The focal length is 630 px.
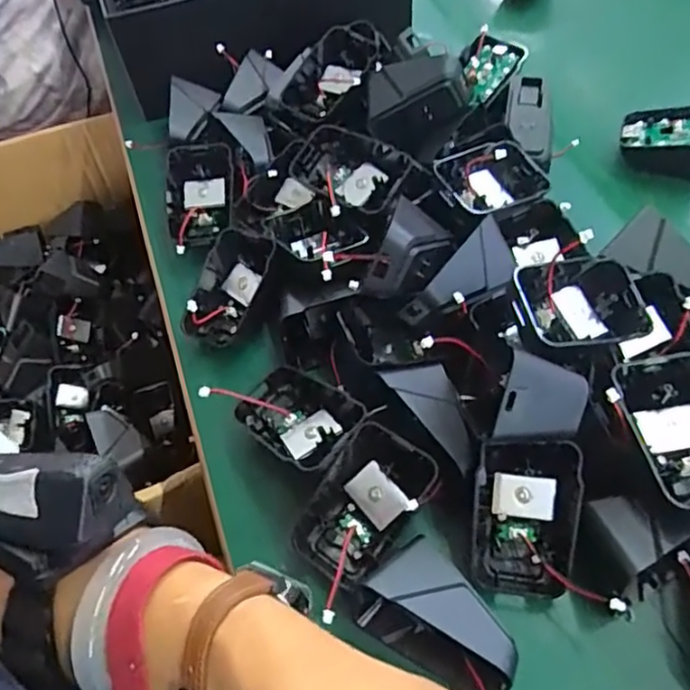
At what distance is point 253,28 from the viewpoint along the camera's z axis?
1.797 ft

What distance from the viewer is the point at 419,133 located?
0.421 meters

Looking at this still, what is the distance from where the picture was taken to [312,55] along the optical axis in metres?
0.443

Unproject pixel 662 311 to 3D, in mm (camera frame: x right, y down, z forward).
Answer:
(172, -18, 341)

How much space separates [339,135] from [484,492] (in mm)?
226

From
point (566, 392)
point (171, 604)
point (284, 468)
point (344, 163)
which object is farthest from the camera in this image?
point (344, 163)

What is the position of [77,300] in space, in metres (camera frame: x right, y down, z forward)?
(-0.245, -0.041, 0.578)

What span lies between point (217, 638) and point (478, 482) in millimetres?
136

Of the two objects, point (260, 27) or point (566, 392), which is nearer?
point (566, 392)

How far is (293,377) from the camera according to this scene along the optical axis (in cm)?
33.9

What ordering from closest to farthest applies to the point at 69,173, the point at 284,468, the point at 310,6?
the point at 284,468 → the point at 310,6 → the point at 69,173

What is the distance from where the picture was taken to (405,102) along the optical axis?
404 millimetres

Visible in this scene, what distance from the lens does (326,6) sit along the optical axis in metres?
0.509

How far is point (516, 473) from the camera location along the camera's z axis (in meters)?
0.288

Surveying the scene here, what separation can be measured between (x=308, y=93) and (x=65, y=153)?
34.7cm

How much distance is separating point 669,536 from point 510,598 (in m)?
0.076

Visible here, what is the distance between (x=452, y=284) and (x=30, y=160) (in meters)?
0.530

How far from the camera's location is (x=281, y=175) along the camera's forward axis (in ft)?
1.354

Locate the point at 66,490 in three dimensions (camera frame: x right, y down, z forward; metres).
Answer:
(-0.100, 0.052, 0.226)

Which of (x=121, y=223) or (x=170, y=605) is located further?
(x=121, y=223)

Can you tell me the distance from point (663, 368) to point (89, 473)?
0.815 ft

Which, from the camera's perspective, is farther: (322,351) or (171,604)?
(322,351)

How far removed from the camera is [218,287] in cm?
38.6
